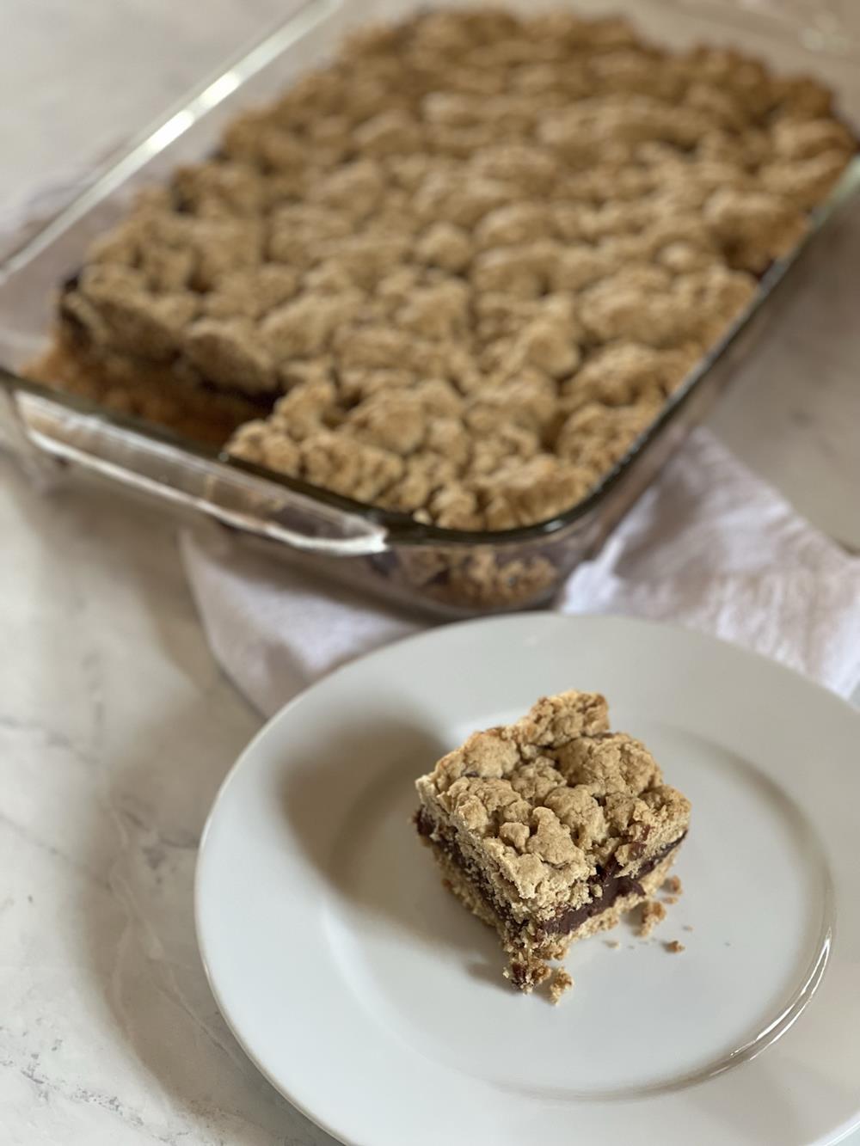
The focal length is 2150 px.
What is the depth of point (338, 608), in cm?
75.8
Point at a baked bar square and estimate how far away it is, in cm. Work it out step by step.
Location: (552, 829)
Endpoints: (488, 922), (614, 732)
Size in the image = √((614 − 488)² + (922 − 732)²) = 228 px
Physical size ≈ 6.7 cm
Depth = focal length × physical size ÷ size in the image = 2150 × 6.7 ÷ 228 = 63.2 cm
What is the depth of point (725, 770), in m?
0.680
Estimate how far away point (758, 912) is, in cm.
64.4
